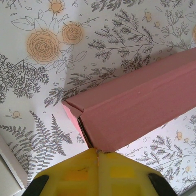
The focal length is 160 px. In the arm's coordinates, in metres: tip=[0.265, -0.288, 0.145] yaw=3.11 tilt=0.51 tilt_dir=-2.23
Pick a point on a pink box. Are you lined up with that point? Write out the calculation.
Pink box: at (147, 98)
Spot straight below the gripper: (68, 119)
Gap right in the picture ≈ 0.034 m
Gap up in the picture ≈ 0.033 m
Picture right, in the arm's axes = (cos(yaw), sin(yaw)) = (cos(3.11), sin(3.11)) = (-1.000, 0.032)
Picture up, in the arm's axes = (-sin(yaw), cos(yaw)) = (-0.032, -1.000)
Move = gap right × picture right + gap up × picture up = 0.034 × (-1.000, 0.032) + 0.033 × (-0.032, -1.000) = (-0.035, -0.032) m
Goal = tip + move = (0.265, -0.288) + (-0.035, -0.032) = (0.230, -0.320) m
Distance to move = √((-0.035)² + (-0.032)²) = 0.047 m
Lined up (within 0.02 m)? 0.047 ≥ 0.02, so no
